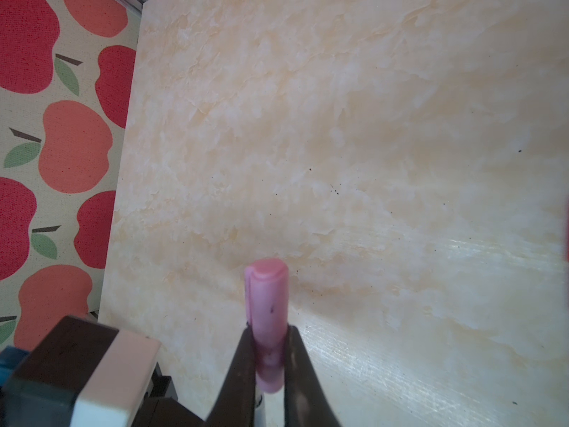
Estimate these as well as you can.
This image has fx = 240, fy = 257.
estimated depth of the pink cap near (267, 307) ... 7.9 cm
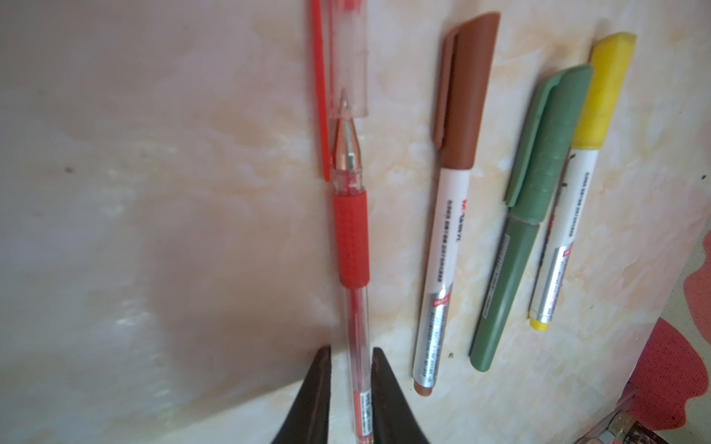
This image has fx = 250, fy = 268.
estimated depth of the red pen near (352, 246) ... 7.6 cm
